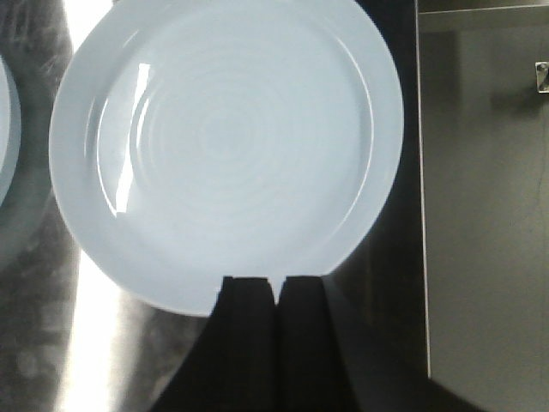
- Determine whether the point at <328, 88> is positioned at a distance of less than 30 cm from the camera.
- yes
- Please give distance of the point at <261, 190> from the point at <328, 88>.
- roughly 6.7 cm
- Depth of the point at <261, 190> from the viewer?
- roughly 23.0 cm
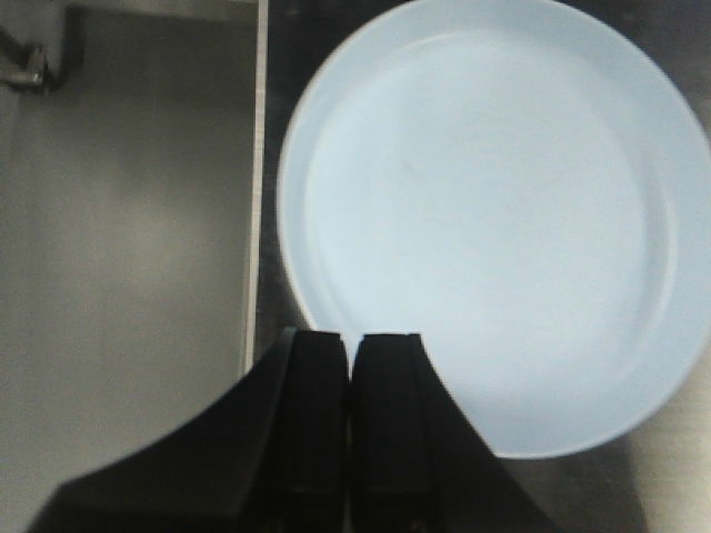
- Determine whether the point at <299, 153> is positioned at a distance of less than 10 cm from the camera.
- no
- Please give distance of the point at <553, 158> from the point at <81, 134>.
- roughly 97.1 cm
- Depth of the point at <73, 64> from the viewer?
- roughly 101.6 cm
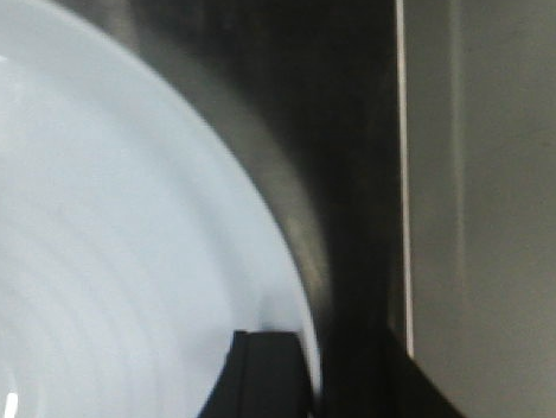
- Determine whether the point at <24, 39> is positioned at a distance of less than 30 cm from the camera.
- yes
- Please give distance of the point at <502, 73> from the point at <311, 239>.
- roughly 77.7 cm
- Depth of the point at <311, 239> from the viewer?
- roughly 12.9 cm
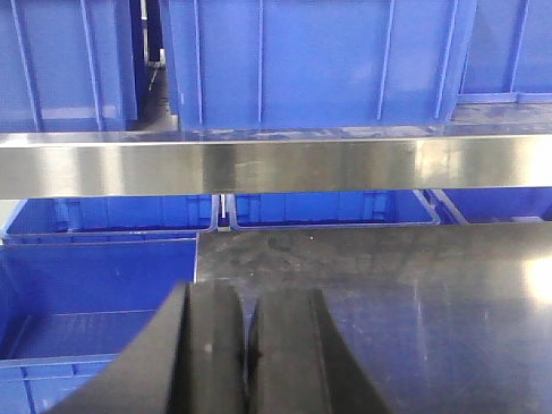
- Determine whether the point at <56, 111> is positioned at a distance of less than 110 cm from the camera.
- yes
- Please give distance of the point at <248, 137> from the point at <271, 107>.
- roughly 5.7 cm
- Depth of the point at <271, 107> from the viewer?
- roughly 61.9 cm
